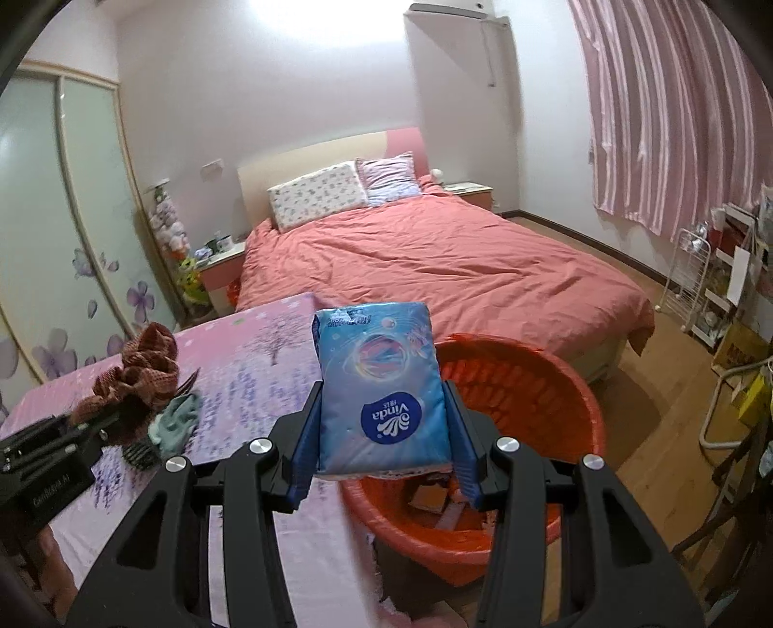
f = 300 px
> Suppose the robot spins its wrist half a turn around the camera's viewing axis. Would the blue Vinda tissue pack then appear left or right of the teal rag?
left
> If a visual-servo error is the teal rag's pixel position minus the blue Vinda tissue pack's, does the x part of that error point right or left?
left
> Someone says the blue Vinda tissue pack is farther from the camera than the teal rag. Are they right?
no
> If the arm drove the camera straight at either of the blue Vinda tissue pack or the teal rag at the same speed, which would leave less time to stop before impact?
the blue Vinda tissue pack
